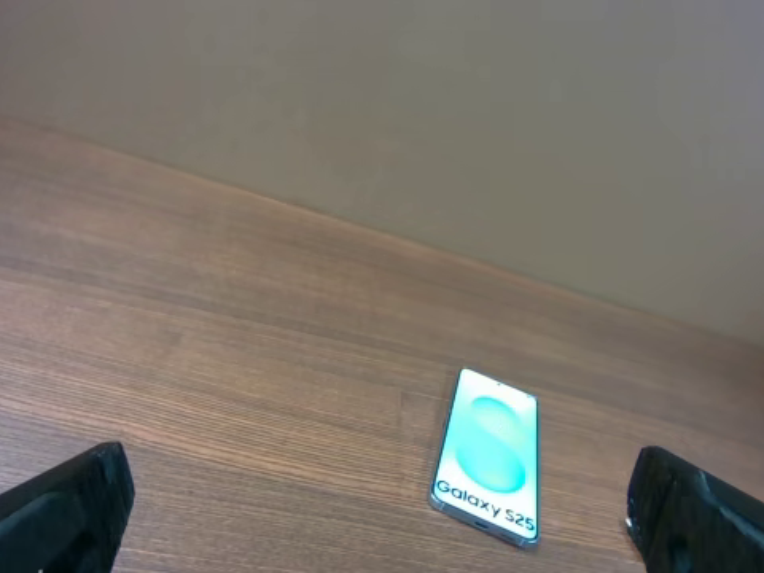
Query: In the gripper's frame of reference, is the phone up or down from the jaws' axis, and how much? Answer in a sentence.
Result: I'd say 18.8 centimeters down.
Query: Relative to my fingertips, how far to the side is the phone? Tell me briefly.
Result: Should be 6.3 centimeters to the right.
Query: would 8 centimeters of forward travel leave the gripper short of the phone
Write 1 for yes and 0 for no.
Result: 1
